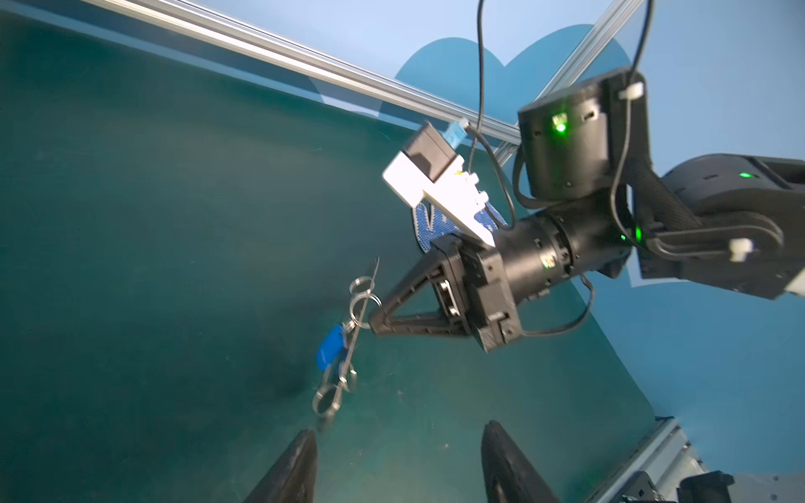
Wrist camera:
How far is the blue tag located at [333, 344] from where the picture was taken? Tell me briefly.
=> Maybe 235mm.
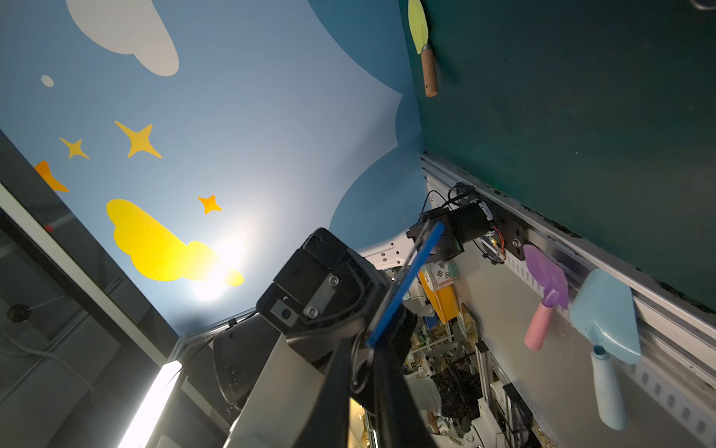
How far is the trowel located at [602, 314] from where the picture was taken? Tell me briefly.
=> Maybe 281mm.
